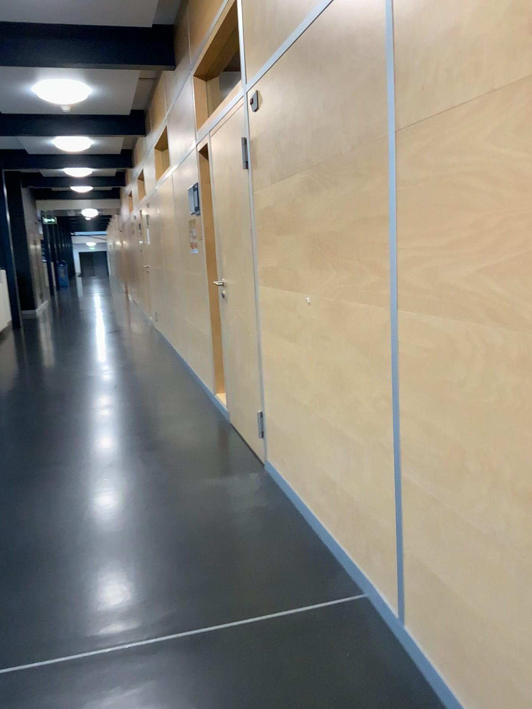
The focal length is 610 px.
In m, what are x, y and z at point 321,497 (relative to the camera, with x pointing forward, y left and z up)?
(2.61, -0.23, -0.61)

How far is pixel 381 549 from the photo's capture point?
2074 mm

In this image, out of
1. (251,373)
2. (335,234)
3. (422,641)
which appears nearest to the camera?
(422,641)

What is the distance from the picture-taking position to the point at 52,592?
235cm

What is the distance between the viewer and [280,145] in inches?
105

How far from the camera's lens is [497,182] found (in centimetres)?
127

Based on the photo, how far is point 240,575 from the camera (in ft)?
7.93

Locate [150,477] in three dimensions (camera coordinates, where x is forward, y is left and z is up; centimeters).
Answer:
(348, 65, -69)

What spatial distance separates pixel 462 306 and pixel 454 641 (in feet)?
2.97

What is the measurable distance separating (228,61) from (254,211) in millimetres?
979

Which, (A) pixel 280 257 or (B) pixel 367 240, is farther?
(A) pixel 280 257

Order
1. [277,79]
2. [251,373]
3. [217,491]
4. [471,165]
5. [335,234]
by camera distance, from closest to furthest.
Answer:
[471,165] < [335,234] < [277,79] < [217,491] < [251,373]

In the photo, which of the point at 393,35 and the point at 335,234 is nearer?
the point at 393,35

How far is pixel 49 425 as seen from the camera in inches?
179

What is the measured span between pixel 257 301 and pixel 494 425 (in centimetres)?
215

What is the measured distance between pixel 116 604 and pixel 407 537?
111cm

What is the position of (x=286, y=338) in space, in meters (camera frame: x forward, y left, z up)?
(2.91, -0.10, 0.08)

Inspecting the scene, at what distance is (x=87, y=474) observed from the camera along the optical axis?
11.7ft

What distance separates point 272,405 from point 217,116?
186 centimetres

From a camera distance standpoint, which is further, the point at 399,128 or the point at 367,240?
the point at 367,240

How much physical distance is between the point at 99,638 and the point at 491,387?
155cm

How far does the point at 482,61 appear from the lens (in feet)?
4.20

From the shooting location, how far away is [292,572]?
242 centimetres
